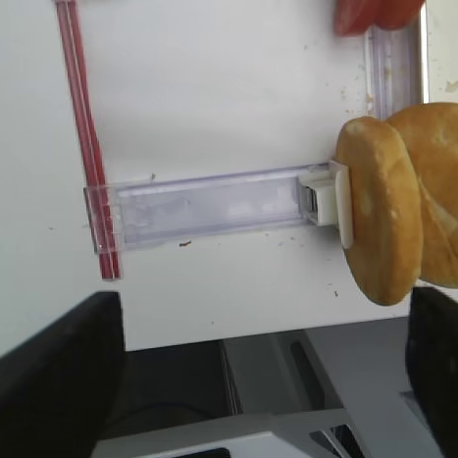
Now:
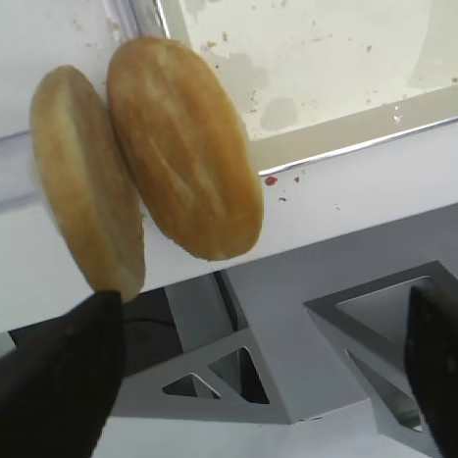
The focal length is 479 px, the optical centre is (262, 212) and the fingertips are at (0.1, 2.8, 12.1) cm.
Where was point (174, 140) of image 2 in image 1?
[453, 177]
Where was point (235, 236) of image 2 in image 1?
out of view
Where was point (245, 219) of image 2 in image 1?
out of view
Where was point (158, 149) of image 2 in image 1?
[424, 186]
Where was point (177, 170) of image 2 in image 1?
[444, 203]
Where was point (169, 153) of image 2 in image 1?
[440, 188]
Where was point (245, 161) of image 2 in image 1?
out of view
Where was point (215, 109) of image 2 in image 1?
out of view
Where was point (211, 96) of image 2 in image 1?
out of view
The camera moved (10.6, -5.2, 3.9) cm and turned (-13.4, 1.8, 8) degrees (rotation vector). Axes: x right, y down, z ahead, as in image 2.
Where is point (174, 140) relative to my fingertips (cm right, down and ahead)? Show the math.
In image 1: (453, 177)
Lens distortion: small
Without the rotation = (453, 177) rotated by (13.4, -1.8, -8) degrees = (430, 35)
Parallax in x = 430 - 174 = 256 px
Pixels from centre = 430 - 262 = 168 px
Depth = (focal length * move right - pixels from centre * move ahead) / parallax = (479 * 10.6 - 168 * 3.9) / 256 = (5077.4 - 655.2) / 256 = 4422.2 / 256 = 17.3 cm
Right of the camera = (x - centre x) * depth / focal length = (174 - 262) * 17.3 / 479 = -3.2 cm
Down from the camera = (y - centre y) * depth / focal length = (140 - 212) * 17.3 / 479 = -2.6 cm
From the fingertips = (right, down, depth) - fingertips = (-3.2, -2.6, 17.3) - (0.1, 2.8, 12.1) = (-3.3, -5.4, 5.2) cm
Would closing now pinch that exact spot? no
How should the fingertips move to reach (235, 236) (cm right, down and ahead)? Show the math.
In image 1: out of view, so can't triangulate
Estimated depth ~ 17.7 cm
Right of the camera = (x - centre x) * depth / focal length = (235 - 262) * 17.7 / 479 = -1.0 cm
Down from the camera = (y - centre y) * depth / focal length = (236 - 212) * 17.7 / 479 = 0.9 cm
From the fingertips = (right, down, depth) - fingertips = (-1.0, 0.9, 17.7) - (0.1, 2.8, 12.1) = (-1.1, -1.9, 5.6) cm
Would closing now pinch that exact spot? no
